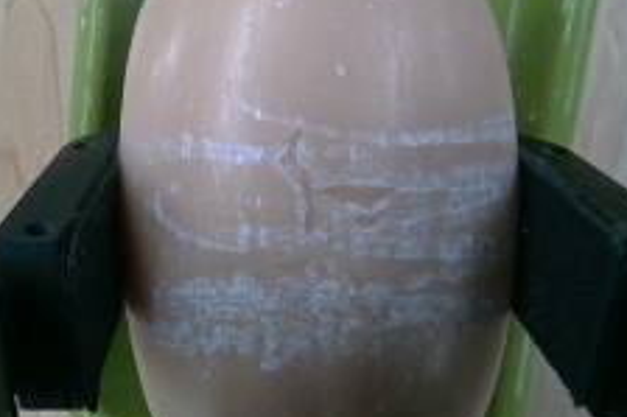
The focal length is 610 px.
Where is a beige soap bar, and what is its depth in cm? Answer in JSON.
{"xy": [320, 132], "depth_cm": 6.8}
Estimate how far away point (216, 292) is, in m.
0.072
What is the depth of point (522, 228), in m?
0.080
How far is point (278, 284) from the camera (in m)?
0.071
